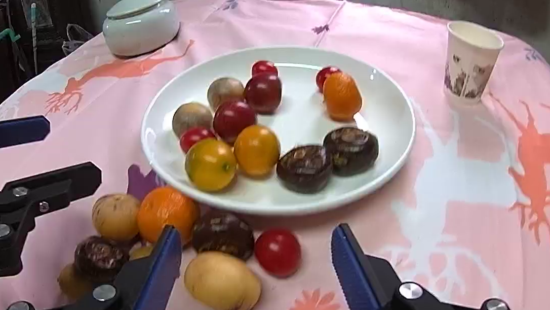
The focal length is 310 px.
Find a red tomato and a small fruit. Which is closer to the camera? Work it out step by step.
Red tomato: at (277, 249), depth ~ 18.9 cm
Small fruit: at (210, 162), depth ~ 22.0 cm
Compare the depths: 18.9 < 22.0
Closer to the camera: red tomato
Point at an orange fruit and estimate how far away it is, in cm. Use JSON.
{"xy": [342, 96], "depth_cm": 28.2}
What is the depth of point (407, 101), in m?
0.273
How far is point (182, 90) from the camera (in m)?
0.340
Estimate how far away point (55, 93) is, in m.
0.423
